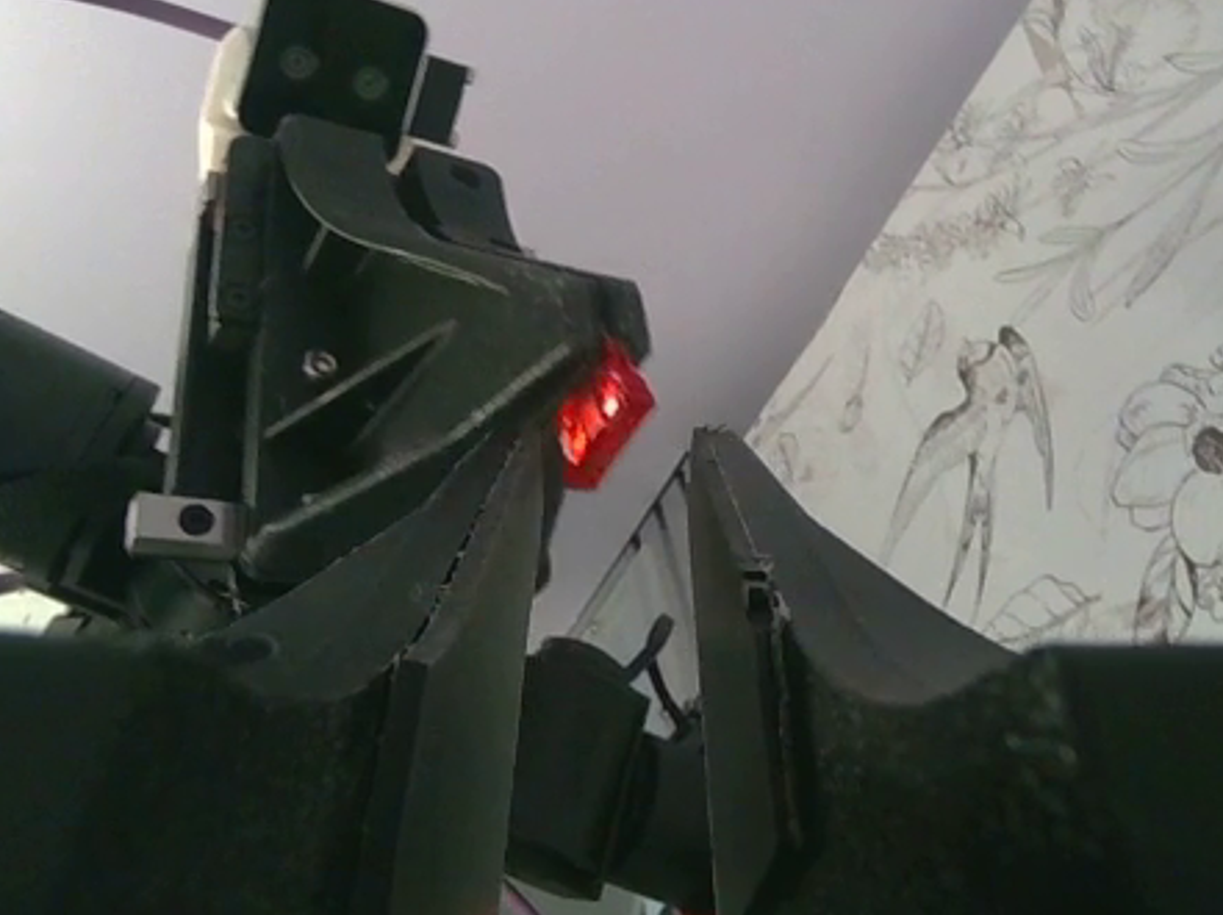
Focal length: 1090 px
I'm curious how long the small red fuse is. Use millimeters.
16 millimetres
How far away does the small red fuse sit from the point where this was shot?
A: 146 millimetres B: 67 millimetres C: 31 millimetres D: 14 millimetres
A
